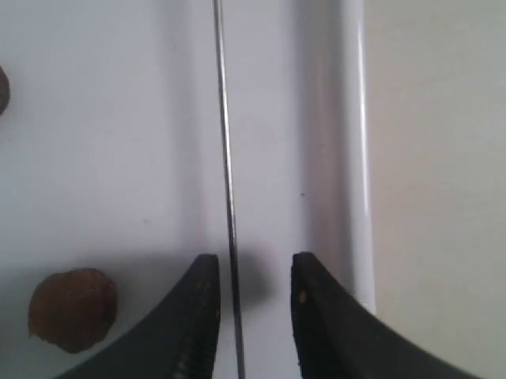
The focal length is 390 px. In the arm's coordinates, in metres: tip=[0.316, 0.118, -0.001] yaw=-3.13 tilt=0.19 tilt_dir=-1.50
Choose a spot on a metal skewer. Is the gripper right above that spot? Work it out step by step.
Metal skewer: pixel (236, 299)
Spot straight below the gripper: (255, 268)
Gap right in the image ≈ -0.007 m
Gap up in the image ≈ -0.011 m
Image right, in the arm's axes = (cos(yaw), sin(yaw)) = (cos(-3.13), sin(-3.13)) = (-1.000, -0.012)
Image up, in the arm's axes = (-sin(yaw), cos(yaw)) = (0.012, -1.000)
Move = gap right × image right + gap up × image up = -0.007 × (-1.000, -0.012) + (-0.011) × (0.012, -1.000) = (0.007, 0.011) m
Target = tip + move = (0.316, 0.118) + (0.007, 0.011) = (0.323, 0.129) m
Length of the move = √(0.007² + 0.011²) = 0.013 m
Lined up (within 0.02 m)? 0.013 < 0.02, so yes
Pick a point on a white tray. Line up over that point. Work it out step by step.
White tray: pixel (111, 170)
Spot straight below the gripper: (255, 268)
Gap right in the image ≈ -0.049 m
Gap up in the image ≈ 0.033 m
Image right, in the arm's axes = (cos(yaw), sin(yaw)) = (cos(-3.13), sin(-3.13)) = (-1.000, -0.012)
Image up, in the arm's axes = (-sin(yaw), cos(yaw)) = (0.012, -1.000)
Move = gap right × image right + gap up × image up = -0.049 × (-1.000, -0.012) + 0.033 × (0.012, -1.000) = (0.049, -0.032) m
Target = tip + move = (0.316, 0.118) + (0.049, -0.032) = (0.365, 0.086) m
Length of the move = √(0.049² + (-0.032)²) = 0.059 m
Already lined up (within 0.02 m)? 0.059 ≥ 0.02, so no
